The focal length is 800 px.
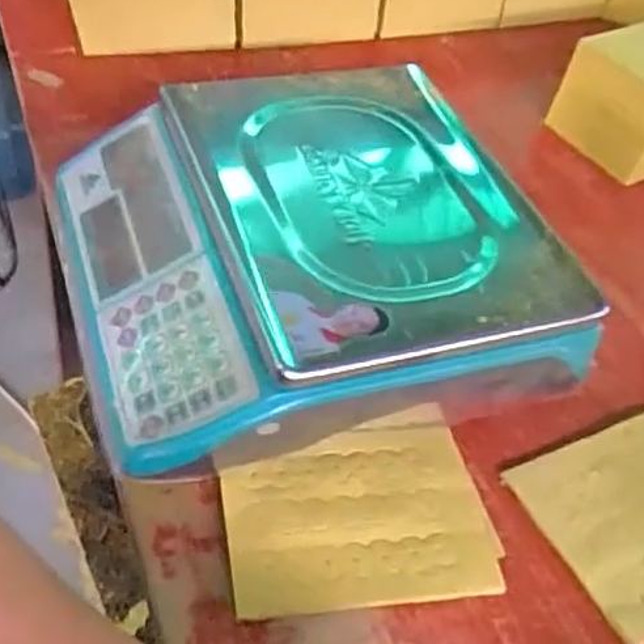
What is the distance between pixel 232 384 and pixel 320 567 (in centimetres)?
12.0

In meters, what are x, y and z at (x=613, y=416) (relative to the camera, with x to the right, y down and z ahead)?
(0.212, 0.069, 0.595)

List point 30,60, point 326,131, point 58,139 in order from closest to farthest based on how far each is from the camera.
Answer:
point 326,131, point 58,139, point 30,60

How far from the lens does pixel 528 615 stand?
481 millimetres

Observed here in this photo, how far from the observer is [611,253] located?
2.361 ft

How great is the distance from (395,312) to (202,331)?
0.396 ft

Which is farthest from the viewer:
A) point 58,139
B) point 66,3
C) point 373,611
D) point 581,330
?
point 66,3

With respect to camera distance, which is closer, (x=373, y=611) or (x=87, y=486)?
(x=373, y=611)

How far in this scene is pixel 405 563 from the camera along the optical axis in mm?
485

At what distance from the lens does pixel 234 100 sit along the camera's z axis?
60.6 cm

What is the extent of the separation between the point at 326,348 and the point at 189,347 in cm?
9.1

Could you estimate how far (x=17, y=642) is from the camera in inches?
13.50

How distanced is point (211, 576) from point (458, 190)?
309 mm

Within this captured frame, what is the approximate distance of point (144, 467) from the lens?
1.548 ft

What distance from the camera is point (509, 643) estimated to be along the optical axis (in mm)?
468

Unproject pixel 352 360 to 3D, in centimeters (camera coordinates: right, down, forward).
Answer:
(1.7, 2.2, 45.8)

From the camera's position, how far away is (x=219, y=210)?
0.55m

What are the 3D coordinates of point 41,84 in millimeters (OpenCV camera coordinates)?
(-279, -236, 771)

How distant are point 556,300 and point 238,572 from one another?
25.7cm

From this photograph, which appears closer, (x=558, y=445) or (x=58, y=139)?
(x=558, y=445)

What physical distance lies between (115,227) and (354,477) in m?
0.24

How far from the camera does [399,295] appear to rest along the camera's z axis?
499 mm

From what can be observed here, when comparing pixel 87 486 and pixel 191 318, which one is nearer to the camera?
pixel 191 318
